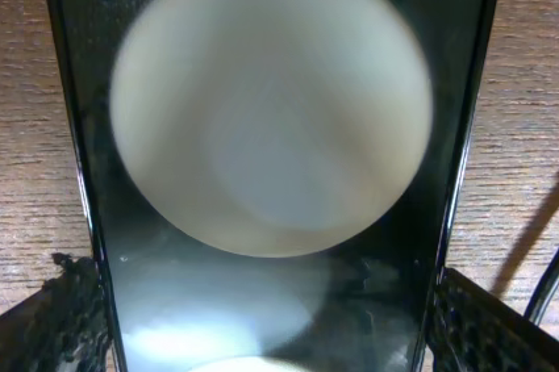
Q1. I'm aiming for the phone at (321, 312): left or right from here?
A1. right

